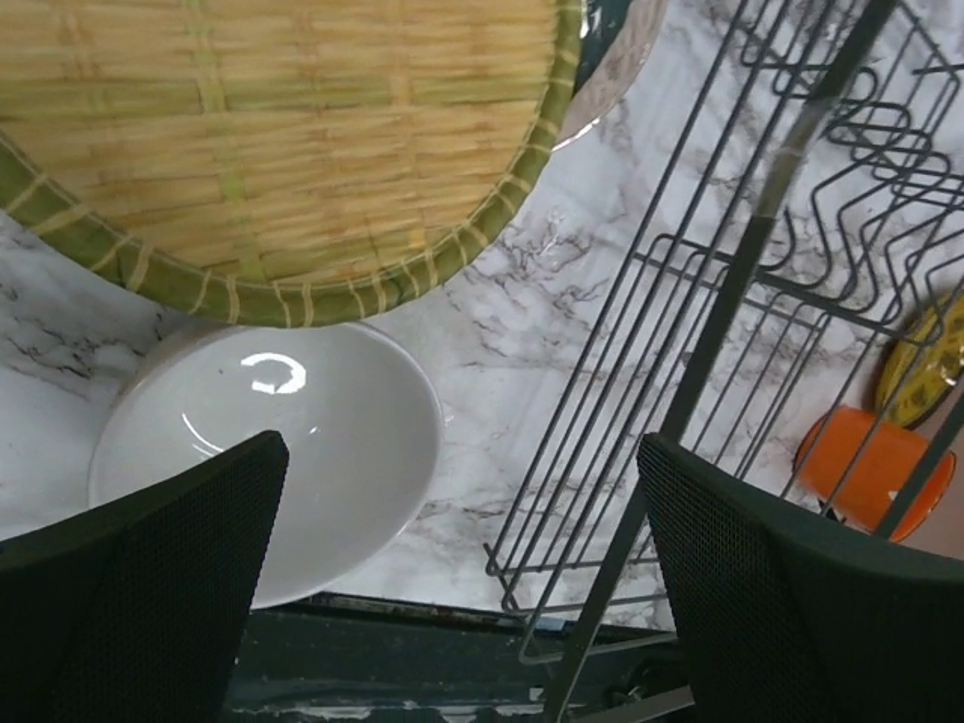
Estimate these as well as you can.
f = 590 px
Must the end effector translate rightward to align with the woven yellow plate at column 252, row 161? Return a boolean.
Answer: False
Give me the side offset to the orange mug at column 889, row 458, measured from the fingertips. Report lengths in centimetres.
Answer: 32.2 centimetres to the right to line up with the orange mug at column 889, row 458.
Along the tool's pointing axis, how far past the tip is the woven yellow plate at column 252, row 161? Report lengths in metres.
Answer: Approximately 0.067 metres.
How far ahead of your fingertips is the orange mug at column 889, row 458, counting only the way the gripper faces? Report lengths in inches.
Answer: That'd be 6.2 inches.
